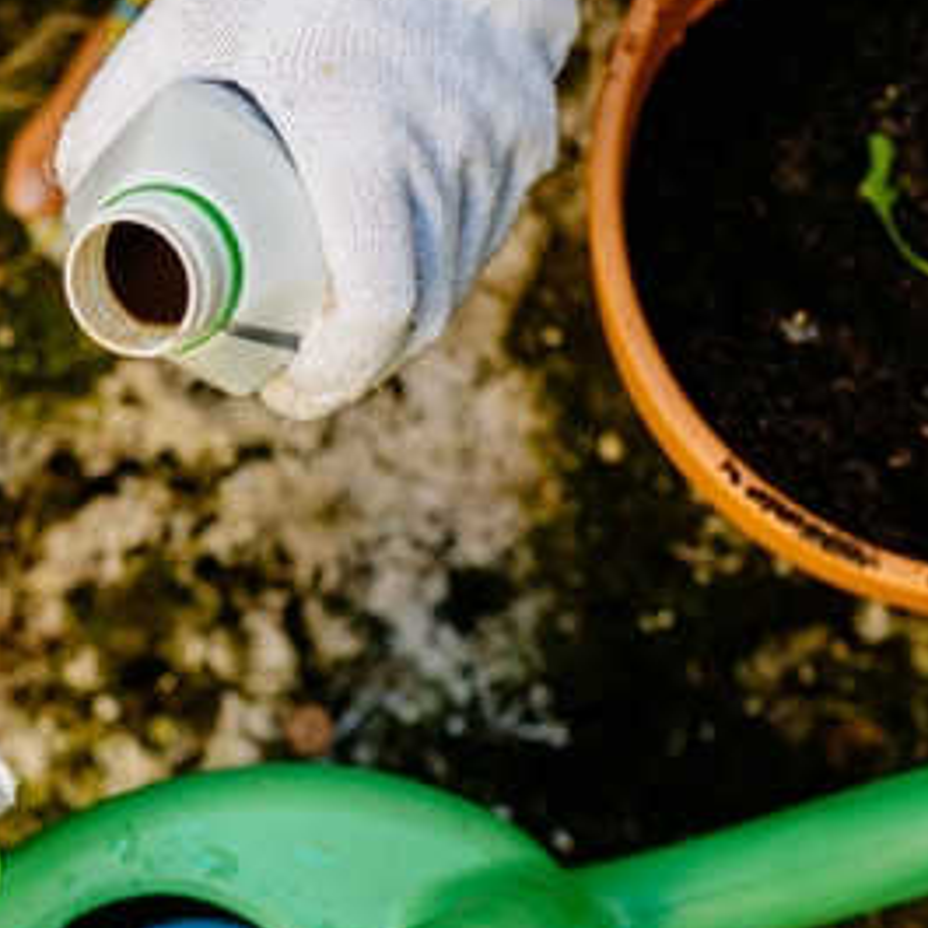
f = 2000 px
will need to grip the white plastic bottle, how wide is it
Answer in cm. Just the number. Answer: 7
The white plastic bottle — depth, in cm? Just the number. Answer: 45
